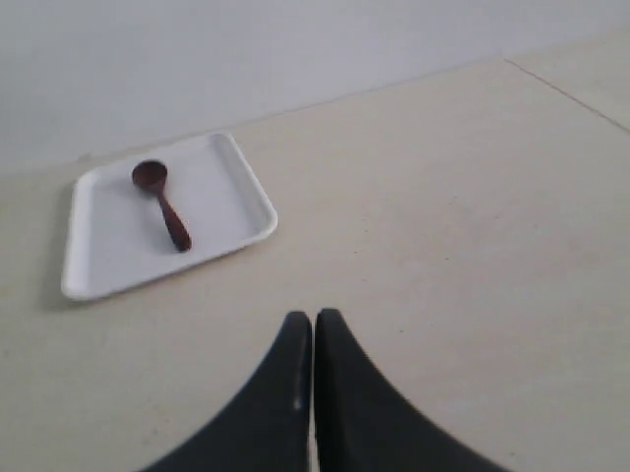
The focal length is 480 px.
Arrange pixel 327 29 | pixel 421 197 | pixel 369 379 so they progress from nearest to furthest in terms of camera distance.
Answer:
pixel 369 379
pixel 421 197
pixel 327 29

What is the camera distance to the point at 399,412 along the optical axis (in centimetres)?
7.7

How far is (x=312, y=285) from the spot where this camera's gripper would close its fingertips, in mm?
268

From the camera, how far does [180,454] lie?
0.062 m

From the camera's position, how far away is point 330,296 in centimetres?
37.5

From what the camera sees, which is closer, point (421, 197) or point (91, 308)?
point (91, 308)

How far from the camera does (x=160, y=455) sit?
0.954ft

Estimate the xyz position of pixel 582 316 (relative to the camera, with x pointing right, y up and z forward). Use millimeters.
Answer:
(178, -66, 323)

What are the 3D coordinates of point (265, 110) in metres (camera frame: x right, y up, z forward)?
(-0.067, 0.147, 0.674)

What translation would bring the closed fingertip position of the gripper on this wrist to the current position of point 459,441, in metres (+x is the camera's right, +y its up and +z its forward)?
(0.081, -0.093, 0.151)

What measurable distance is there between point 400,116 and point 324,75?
0.128 metres

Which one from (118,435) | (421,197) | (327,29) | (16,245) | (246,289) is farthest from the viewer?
(327,29)

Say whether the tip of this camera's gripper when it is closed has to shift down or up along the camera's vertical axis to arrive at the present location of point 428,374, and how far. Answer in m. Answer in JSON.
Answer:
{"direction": "down", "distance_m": 0.068}

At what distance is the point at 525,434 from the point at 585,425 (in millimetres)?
33

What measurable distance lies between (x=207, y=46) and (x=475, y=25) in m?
0.355

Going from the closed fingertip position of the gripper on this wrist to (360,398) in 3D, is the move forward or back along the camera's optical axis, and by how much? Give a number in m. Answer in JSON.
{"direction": "back", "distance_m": 0.040}

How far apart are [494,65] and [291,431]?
27.35 inches

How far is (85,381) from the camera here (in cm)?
34.5

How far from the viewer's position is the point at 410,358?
318 millimetres

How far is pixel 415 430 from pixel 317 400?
0.109ft

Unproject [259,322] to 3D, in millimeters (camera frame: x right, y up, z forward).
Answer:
(-41, -80, 366)

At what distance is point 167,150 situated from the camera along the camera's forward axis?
62.9 cm

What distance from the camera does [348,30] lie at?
62.8cm

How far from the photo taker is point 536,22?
2.184 ft

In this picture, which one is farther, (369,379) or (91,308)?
(91,308)

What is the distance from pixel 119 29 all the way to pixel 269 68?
0.183 meters

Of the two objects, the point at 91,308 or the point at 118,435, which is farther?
the point at 91,308
